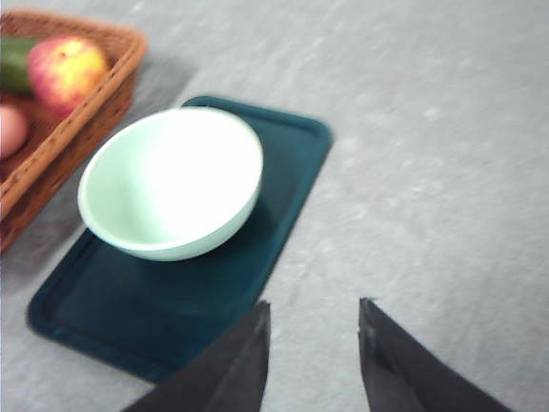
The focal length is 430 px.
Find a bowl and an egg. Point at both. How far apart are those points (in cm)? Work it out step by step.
Bowl: at (170, 187), depth ≈ 37.2 cm
Egg: at (13, 121), depth ≈ 40.2 cm
Gap in the image plane ≈ 16.7 cm
Depth gap = 40.2 − 37.2 = 3.0 cm
Straight-line distance = √(gap in the image plane² + depth gap²) = √(16.7² + 3.0²) = 17.0 cm
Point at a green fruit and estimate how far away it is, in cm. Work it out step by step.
Location: (15, 49)
Edges: (18, 37), (18, 92)
Apparent size = 92 − 37 = 55 px
True size ≈ 5.4 cm
Distance from the camera = focal length × true size / apparent size = 430 × 5.4 / 55 = 42.2 cm
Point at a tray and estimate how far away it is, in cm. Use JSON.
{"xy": [140, 316], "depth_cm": 32.4}
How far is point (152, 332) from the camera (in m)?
0.317
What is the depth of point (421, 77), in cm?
46.4
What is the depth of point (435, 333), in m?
0.309
